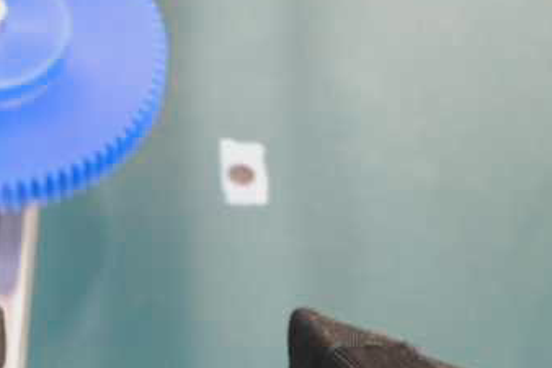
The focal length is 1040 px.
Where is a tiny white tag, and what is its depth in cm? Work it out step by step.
Position in the image: (242, 159)
Endpoints: (221, 172), (267, 172)
Apparent size = 267 − 221 = 46 px
True size ≈ 1.9 cm
Depth = focal length × true size ÷ apparent size = 1040 × 1.9 ÷ 46 = 43.0 cm
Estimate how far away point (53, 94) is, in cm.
35.7
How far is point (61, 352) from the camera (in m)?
0.379
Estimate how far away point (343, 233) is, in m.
0.418
